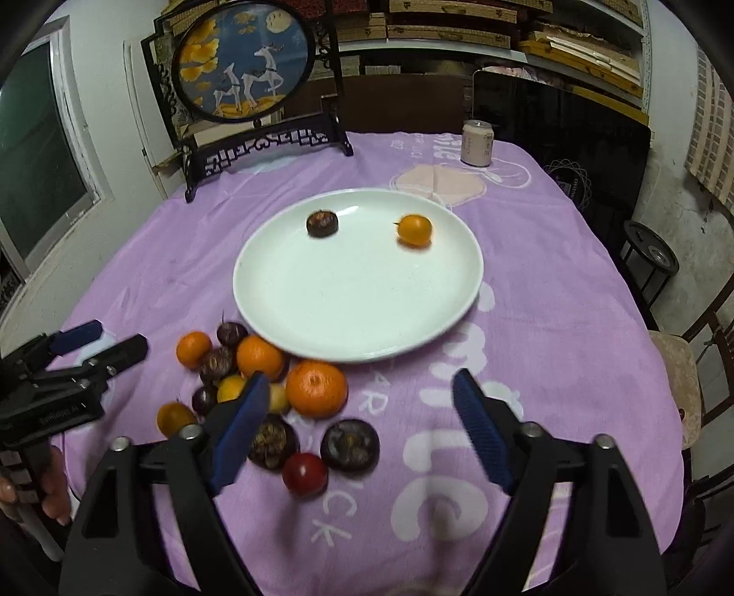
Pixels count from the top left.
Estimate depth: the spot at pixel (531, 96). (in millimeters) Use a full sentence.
The spot at pixel (531, 96) is at a depth of 1977 mm.

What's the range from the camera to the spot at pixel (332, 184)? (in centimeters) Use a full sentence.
The camera is separated from the spot at pixel (332, 184) by 45.8 cm.

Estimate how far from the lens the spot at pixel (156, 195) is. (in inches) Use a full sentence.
Along the camera's viewing axis, the spot at pixel (156, 195) is 45.2 in out.

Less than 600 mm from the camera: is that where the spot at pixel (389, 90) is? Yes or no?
No

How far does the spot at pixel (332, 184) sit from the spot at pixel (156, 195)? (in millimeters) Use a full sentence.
As the crow flies, the spot at pixel (156, 195) to the spot at pixel (332, 184) is 1318 mm.

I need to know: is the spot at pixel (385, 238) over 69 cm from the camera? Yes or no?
No

